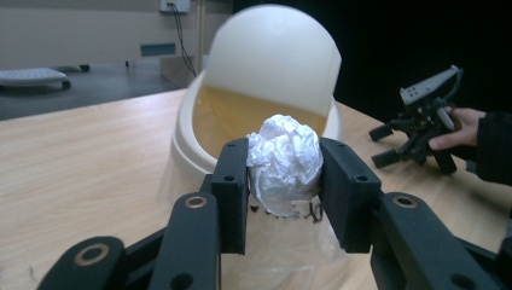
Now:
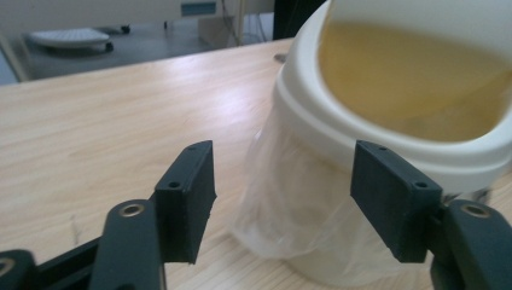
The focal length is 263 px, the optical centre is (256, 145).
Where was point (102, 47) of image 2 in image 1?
[58, 85]
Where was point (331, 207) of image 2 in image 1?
hidden
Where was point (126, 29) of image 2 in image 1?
[84, 68]
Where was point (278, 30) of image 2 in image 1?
hidden
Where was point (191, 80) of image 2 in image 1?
[134, 121]
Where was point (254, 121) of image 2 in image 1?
hidden
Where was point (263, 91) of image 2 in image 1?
hidden
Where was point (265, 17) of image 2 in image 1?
hidden
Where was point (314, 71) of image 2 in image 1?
[188, 123]
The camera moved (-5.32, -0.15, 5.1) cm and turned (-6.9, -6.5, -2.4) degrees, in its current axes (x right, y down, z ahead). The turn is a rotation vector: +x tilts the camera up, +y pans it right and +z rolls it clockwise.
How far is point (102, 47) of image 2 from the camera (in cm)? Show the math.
Same point in image 1: (58, 85)
Lens distortion: small
Corrected for the turn = (58, 85) rotated by (6.9, 6.5, 2.4) degrees = (98, 49)
Shift in x = 98 − 102 = -4 px, too small to triangulate
Estimated depth ≈ 177.5 cm
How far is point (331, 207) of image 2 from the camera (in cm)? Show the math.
Same point in image 1: hidden, so can't triangulate
Estimated depth ≈ 13.7 cm
